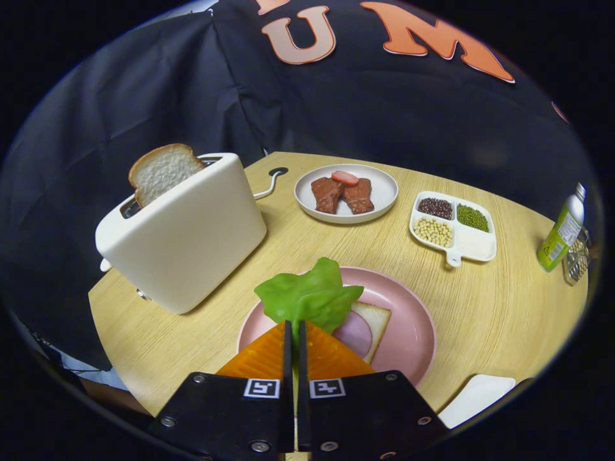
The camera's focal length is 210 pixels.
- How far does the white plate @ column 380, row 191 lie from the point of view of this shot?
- I'd estimate 0.393 meters.
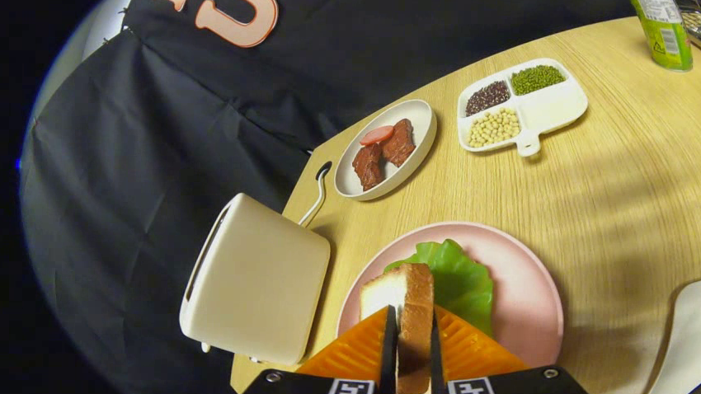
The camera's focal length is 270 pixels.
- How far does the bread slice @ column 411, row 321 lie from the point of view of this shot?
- I'd estimate 0.114 meters.
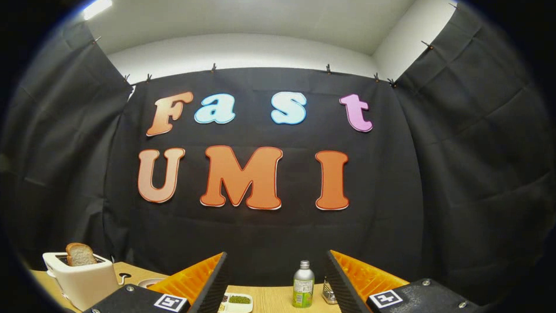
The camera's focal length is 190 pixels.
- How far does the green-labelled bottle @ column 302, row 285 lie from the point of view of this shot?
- I'd estimate 0.414 meters.
